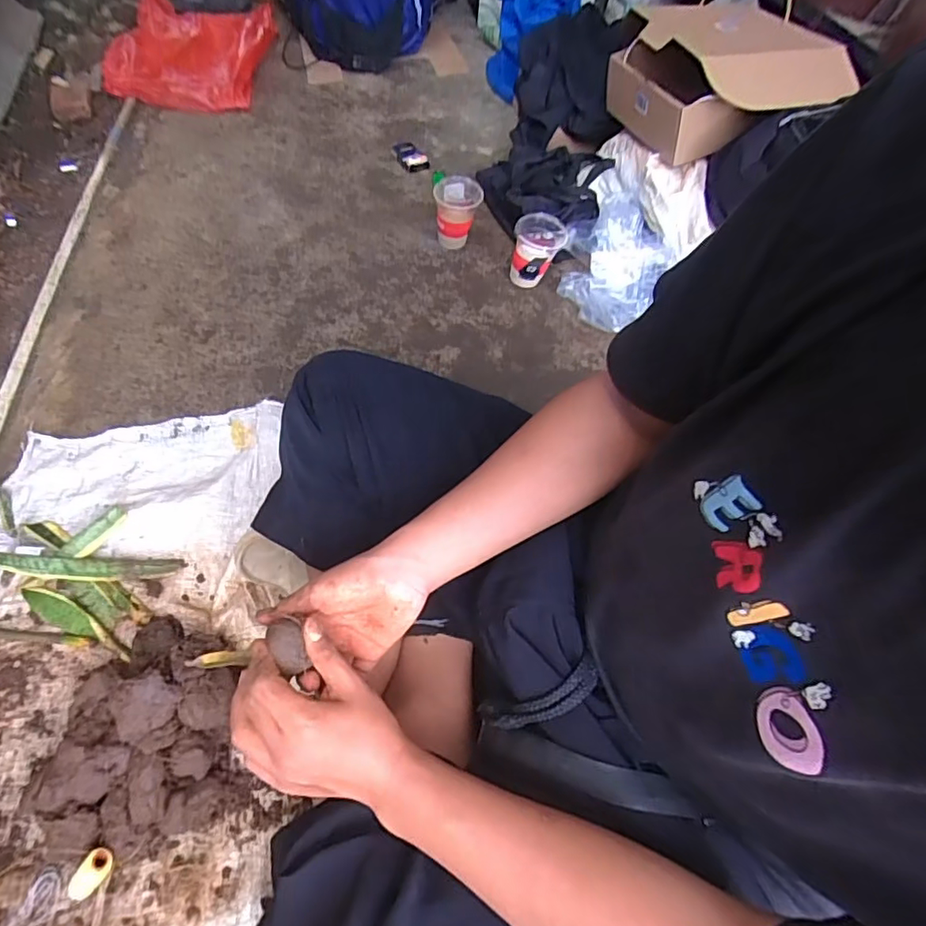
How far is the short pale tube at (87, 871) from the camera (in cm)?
52.3
